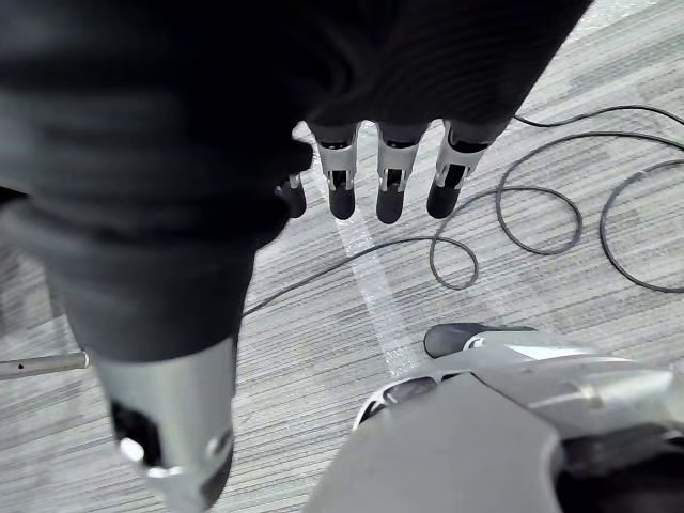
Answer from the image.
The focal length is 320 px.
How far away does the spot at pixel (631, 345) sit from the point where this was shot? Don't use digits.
forty-nine centimetres
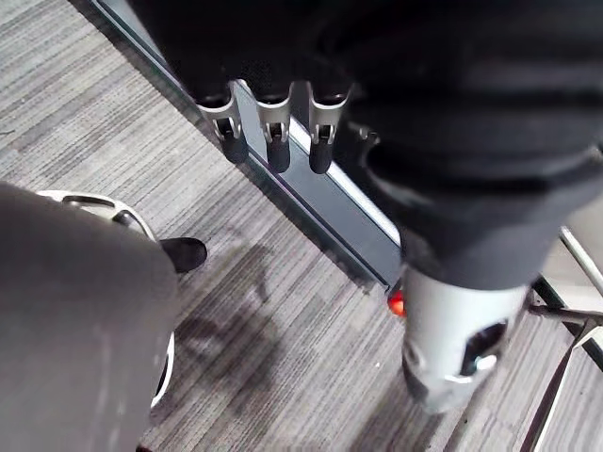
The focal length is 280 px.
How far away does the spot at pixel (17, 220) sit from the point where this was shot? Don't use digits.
ten centimetres
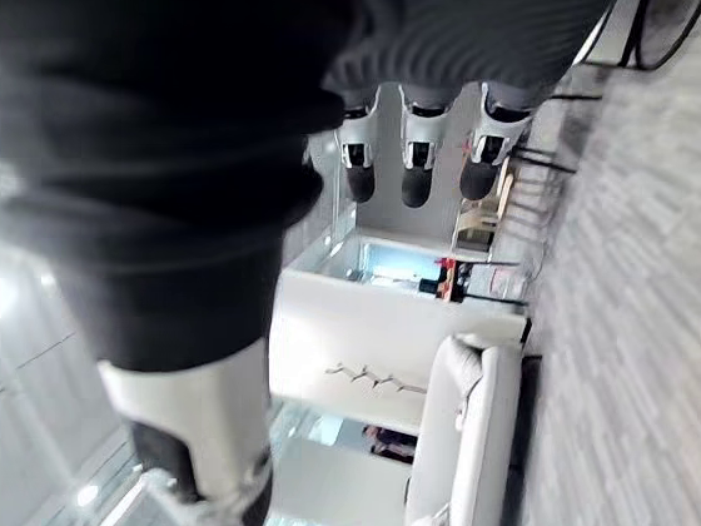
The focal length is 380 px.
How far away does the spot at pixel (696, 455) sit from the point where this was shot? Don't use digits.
eighteen centimetres
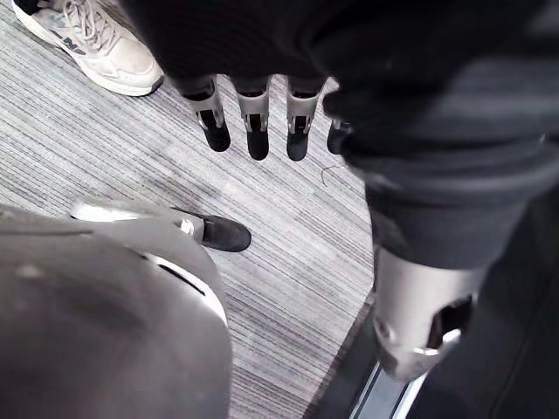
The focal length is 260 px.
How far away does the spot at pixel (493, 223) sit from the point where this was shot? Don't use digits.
six centimetres
